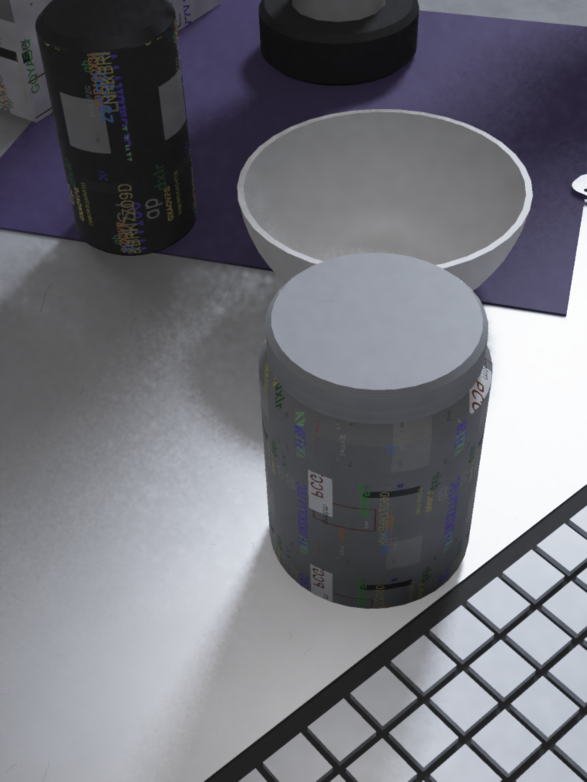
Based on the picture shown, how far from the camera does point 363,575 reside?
0.384m

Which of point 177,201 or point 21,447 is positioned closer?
point 21,447

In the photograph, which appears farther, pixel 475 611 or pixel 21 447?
pixel 21 447

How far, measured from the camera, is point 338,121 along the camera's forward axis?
1.821 feet

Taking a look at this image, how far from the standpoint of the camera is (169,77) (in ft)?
1.666

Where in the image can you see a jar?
(373, 426)

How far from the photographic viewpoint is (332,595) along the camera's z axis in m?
0.397

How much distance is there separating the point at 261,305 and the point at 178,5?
31.1 centimetres

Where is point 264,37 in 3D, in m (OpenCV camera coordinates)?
(-0.019, -0.232, 0.699)

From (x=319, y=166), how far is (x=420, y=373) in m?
0.259

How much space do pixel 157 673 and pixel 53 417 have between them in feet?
0.473

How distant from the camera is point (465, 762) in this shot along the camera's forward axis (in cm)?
34.2

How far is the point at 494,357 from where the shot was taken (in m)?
0.503

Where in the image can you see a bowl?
[385, 193]

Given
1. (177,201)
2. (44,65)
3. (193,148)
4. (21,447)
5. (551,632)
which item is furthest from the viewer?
(193,148)

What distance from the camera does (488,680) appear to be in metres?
0.363

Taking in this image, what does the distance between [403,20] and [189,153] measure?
211mm

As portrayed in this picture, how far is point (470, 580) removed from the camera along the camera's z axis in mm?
396

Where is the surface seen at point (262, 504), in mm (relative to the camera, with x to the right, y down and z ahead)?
(-13, 47, 443)
